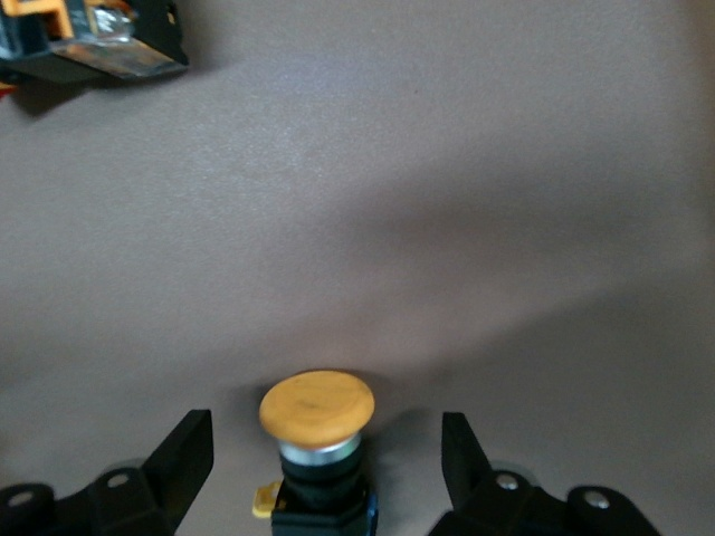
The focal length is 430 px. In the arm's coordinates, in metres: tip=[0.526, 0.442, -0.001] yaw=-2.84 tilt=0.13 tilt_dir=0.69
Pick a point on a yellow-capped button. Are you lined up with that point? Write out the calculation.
Yellow-capped button: at (318, 414)
Where the gripper would land: (331, 427)
Offset right in the picture ~ 0.000 m
Offset up in the picture ~ 0.016 m
Picture right, in the arm's axes = (cos(yaw), sin(yaw)) = (cos(-2.84), sin(-2.84)) = (-0.955, -0.297)
Picture up, in the arm's axes = (-sin(yaw), cos(yaw)) = (0.297, -0.955)
Move = offset right * picture right + offset up * picture up = 0.000 * (-0.955, -0.297) + 0.016 * (0.297, -0.955) = (0.005, -0.015) m
Target = tip + move = (0.526, 0.442) + (0.005, -0.015) = (0.531, 0.427) m
Length of the move = sqrt(0.005**2 + (-0.015)**2) = 0.016 m
Lined up (within 0.02 m)? 0.016 < 0.02, so yes
